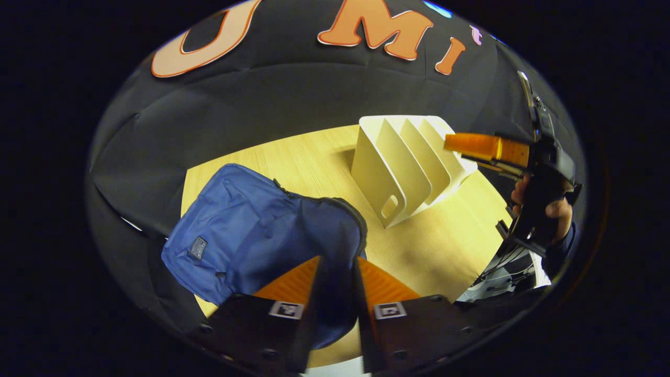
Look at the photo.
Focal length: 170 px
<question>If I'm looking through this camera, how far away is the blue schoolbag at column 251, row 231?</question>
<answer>285 mm.</answer>
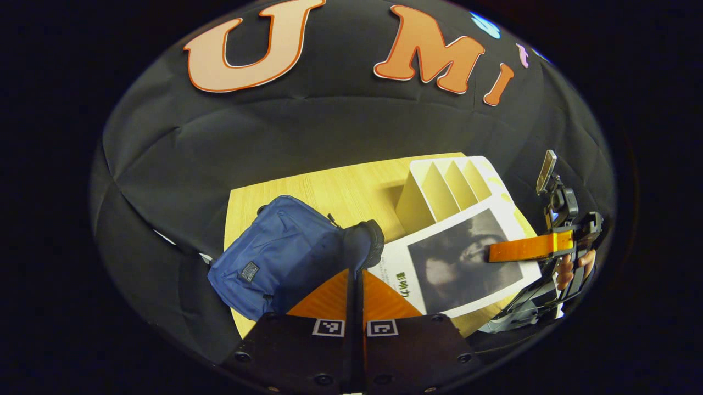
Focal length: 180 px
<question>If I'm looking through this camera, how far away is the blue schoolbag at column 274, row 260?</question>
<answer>326 mm.</answer>
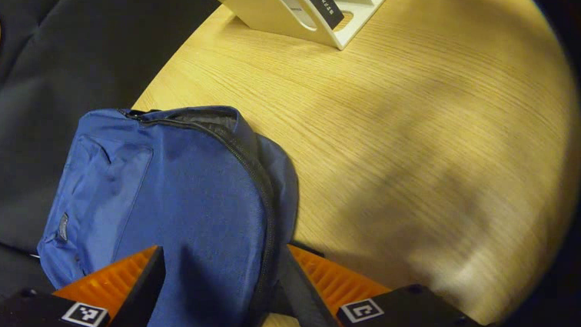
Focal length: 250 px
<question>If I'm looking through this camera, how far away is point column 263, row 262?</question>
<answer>142 mm.</answer>
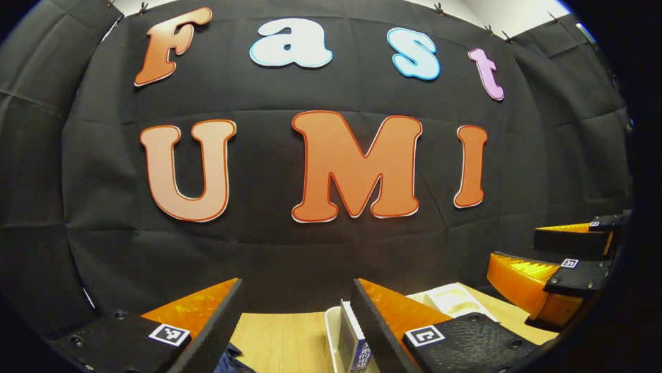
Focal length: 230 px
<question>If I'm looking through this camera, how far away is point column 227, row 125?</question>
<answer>365 mm.</answer>
